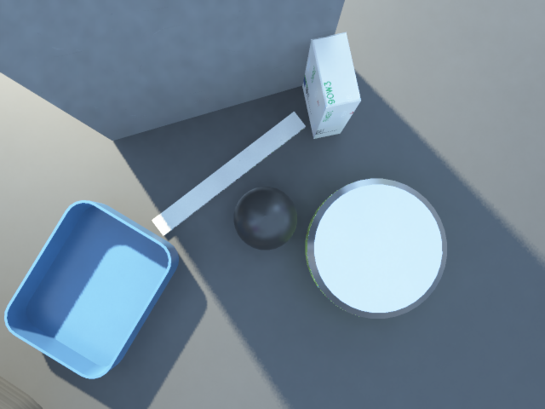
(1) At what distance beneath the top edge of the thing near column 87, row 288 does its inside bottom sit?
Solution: 31mm
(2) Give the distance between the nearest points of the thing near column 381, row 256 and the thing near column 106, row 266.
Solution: 82mm
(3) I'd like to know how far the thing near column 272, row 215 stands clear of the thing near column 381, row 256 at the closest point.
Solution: 8mm
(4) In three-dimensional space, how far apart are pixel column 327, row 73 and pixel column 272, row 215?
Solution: 99mm
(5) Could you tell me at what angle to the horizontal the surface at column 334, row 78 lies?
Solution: 0°
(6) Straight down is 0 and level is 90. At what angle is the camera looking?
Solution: 3°
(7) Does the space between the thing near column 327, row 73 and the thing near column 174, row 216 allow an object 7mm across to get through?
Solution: No
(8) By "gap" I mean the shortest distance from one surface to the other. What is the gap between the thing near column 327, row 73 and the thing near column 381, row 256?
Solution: 35mm
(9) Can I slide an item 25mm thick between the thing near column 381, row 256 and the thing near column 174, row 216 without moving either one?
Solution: Yes
